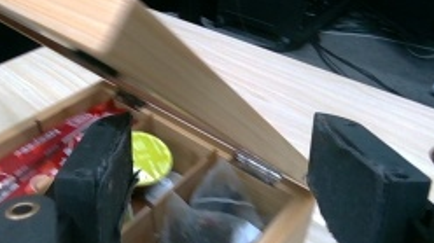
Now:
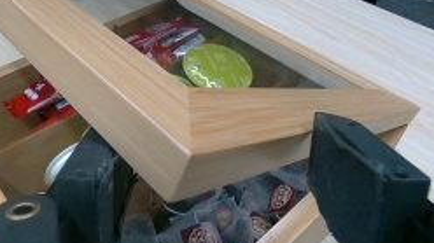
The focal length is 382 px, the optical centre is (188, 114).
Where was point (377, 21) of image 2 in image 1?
[303, 77]
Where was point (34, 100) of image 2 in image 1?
out of view
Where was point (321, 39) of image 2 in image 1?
[251, 101]
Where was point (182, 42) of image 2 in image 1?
hidden
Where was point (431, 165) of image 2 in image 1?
hidden
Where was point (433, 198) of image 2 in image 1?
out of view
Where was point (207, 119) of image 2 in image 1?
out of view
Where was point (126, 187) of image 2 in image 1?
on the gripper
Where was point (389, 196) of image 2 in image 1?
on the gripper
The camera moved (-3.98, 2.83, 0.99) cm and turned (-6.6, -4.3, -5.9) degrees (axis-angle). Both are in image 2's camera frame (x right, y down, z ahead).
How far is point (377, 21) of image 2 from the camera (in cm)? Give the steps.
In image 1: (303, 77)
Lens distortion: small
Without the rotation = (303, 77) rotated by (6.6, 4.3, 5.9) degrees = (343, 45)
Parallax in x = 343 - 377 = -34 px
Pixels from centre = 343 - 188 = 155 px
Depth = (focal length * move right - pixels from centre * move ahead) / parallax = (382 * (-3.98) - 155 * 0.99) / (-34) = (-1520.36 - 153.45) / (-34) = -1673.81 / (-34) = 49.2 cm
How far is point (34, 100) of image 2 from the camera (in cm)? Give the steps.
In image 1: out of view, so can't triangulate
Estimated depth ≈ 25.1 cm
